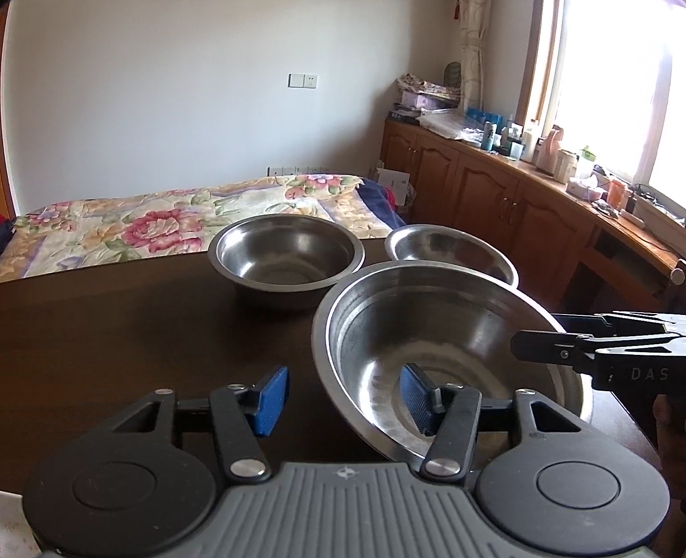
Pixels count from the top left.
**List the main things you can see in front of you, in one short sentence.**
I can see three metal bowls on a dark table, a floral cloth, a wooden cabinet with a cluttered top, a curtain, a window and black gripper parts.

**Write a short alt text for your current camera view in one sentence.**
A black gripper with blue fingertips reaches toward shiny metal bowls on a dark table in a bright room.

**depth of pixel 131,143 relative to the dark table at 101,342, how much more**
Around 128.2 centimeters

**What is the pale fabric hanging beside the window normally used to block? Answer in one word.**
Light

